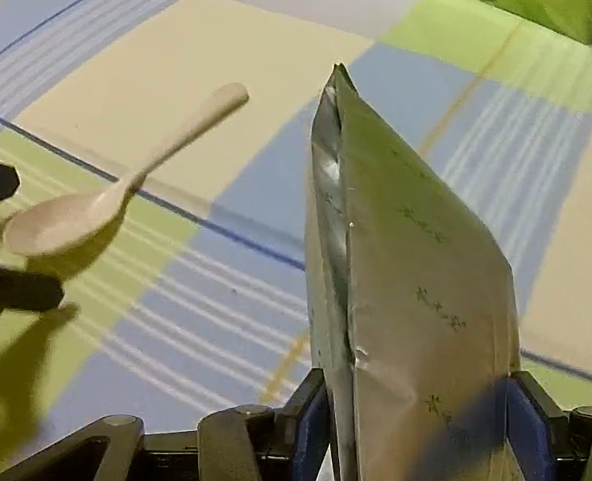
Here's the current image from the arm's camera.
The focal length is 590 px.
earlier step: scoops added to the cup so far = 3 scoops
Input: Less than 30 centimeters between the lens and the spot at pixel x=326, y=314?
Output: Yes
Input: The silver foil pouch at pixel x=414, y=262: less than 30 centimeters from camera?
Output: Yes
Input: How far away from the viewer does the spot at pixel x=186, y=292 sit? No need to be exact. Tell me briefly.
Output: I'd say 25 centimeters.
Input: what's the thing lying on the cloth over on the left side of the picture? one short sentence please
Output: it's a light-colored spoon.
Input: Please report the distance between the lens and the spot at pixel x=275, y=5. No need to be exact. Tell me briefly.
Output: 39 centimeters, roughly.
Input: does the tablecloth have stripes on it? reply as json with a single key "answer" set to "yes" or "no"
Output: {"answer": "yes"}
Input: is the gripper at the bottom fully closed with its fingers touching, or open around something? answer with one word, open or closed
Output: open
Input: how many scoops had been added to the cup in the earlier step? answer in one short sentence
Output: 3 scoops had been added to the cup.
